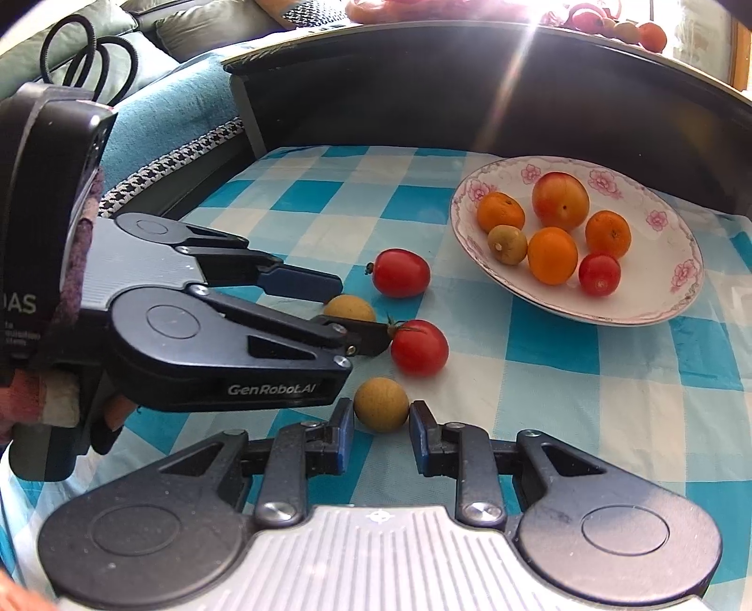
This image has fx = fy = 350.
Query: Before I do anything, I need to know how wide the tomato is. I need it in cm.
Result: My estimate is 3.0 centimeters.
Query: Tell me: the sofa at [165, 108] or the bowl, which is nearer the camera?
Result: The bowl sits closer.
